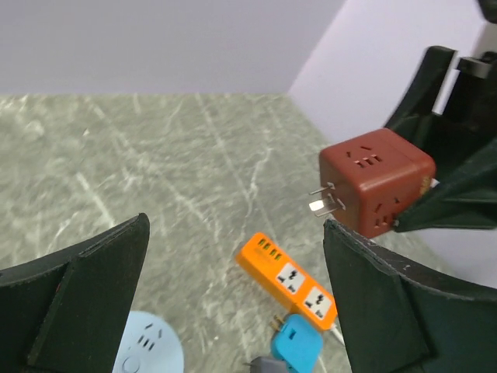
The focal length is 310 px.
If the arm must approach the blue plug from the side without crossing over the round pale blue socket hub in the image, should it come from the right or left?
Right.
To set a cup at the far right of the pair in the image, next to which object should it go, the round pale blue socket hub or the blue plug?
The blue plug.
